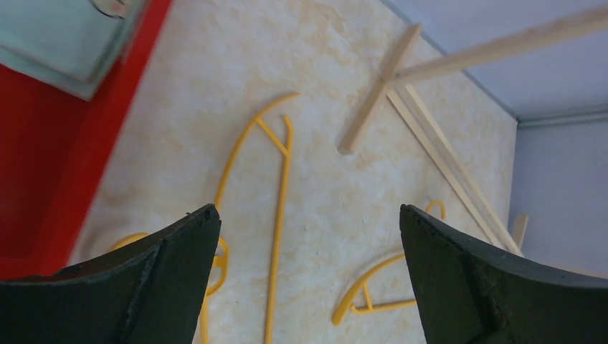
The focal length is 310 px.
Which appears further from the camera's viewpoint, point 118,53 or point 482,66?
point 482,66

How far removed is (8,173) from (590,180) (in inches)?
40.00

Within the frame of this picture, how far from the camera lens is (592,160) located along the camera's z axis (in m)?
0.729

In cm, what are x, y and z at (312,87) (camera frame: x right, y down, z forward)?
(0.4, -11.0, 39.9)

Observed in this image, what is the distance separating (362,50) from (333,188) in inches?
8.28

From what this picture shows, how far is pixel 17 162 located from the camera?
226 mm

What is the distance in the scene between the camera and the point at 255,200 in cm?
35.1

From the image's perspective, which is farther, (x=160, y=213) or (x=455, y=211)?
(x=455, y=211)

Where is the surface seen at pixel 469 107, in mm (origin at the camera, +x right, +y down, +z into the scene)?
(339, -136, 650)

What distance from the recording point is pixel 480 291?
79 millimetres

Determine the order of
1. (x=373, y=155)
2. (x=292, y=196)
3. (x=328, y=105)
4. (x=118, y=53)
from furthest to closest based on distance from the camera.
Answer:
(x=373, y=155), (x=328, y=105), (x=292, y=196), (x=118, y=53)

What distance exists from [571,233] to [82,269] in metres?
0.950

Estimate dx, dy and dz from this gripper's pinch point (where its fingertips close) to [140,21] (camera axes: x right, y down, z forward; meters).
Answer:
(-0.119, -0.126, 0.068)

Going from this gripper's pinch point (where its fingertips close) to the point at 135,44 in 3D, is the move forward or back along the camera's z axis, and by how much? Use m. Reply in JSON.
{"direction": "forward", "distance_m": 0.062}

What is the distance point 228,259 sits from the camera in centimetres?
32.6

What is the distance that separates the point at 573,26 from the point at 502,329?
33.6cm

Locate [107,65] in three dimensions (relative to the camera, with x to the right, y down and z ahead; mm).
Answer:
(-162, -86, 247)

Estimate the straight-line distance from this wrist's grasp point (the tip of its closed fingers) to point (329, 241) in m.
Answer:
0.279

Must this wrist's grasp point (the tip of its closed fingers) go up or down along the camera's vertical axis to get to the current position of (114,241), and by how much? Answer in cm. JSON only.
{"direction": "down", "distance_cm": 4.1}

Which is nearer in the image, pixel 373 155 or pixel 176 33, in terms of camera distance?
pixel 176 33

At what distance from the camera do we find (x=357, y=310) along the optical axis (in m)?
0.441

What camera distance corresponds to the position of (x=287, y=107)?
37.7cm

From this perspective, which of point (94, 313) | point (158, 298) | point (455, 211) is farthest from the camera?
point (455, 211)

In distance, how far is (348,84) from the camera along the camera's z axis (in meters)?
0.439

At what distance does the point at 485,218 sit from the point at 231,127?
57.6 cm

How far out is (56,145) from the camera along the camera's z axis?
23.9cm
